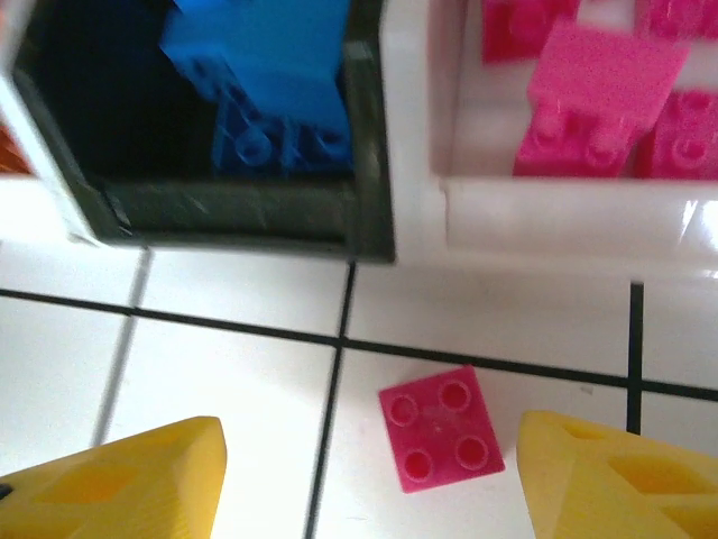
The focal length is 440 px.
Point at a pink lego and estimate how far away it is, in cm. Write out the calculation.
Position in the image: (442, 438)
Edges: (427, 379), (454, 481)
Size in pixels = √((454 − 427)² + (481 − 379)²) = 106 px
Real size ≈ 3.0 cm
Distance from the camera = focal length × real size ÷ size in pixels = 440 × 3.0 ÷ 106 = 12.5 cm
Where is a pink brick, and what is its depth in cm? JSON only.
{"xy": [517, 25], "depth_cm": 15.7}
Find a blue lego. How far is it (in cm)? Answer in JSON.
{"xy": [255, 143], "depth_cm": 17.4}
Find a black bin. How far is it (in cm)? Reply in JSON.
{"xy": [126, 126], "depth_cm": 17.6}
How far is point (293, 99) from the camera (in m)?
0.15
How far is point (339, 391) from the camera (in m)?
0.17
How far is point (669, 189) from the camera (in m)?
0.11
